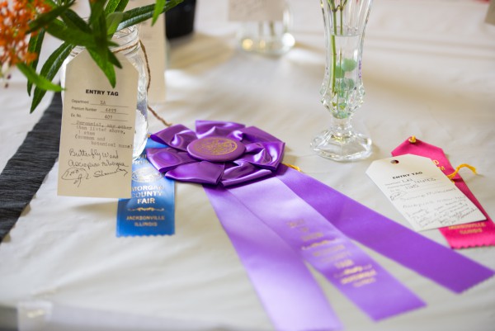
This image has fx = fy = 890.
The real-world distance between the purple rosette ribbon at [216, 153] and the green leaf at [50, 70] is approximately 15 cm.
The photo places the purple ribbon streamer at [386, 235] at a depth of 66 cm.
